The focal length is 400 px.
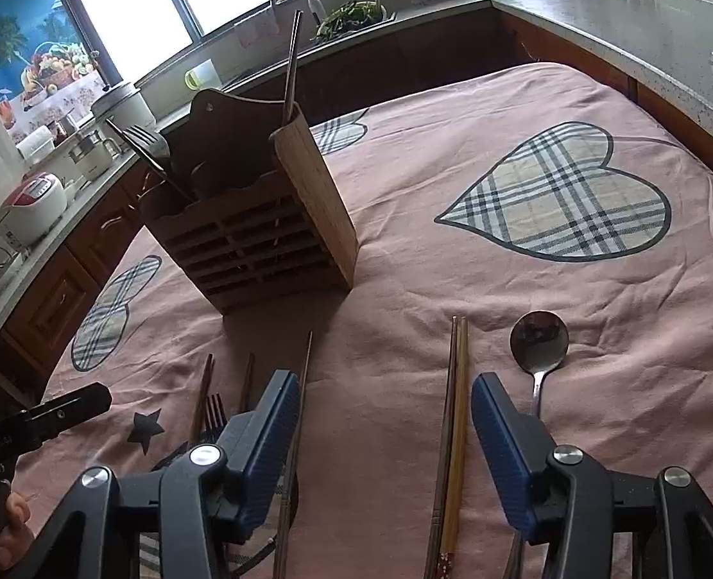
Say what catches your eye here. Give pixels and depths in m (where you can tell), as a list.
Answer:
- rice cooker (29, 209)
- spoon (534, 350): 0.207 m
- thin metal chopstick (291, 478)

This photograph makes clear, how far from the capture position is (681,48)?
0.315 m

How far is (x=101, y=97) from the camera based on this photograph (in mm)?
1429

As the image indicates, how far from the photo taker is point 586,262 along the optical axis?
23.7 centimetres

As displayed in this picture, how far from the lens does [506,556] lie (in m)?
0.145

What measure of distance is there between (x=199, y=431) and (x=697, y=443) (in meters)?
0.326

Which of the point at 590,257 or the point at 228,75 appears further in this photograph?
the point at 228,75

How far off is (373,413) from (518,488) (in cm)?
16.6

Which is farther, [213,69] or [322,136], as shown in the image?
[213,69]

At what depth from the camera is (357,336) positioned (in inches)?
11.12

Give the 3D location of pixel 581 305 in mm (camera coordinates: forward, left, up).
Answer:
(217, -139, -11)

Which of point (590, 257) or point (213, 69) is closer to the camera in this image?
point (590, 257)

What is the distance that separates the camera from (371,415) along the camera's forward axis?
23.0 cm

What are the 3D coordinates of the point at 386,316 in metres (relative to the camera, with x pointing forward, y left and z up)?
(0.284, -0.021, -0.019)

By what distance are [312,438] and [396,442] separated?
0.056 m

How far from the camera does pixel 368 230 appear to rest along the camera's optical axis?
375mm

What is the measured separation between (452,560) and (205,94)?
0.364m

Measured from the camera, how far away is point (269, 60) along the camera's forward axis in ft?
5.416
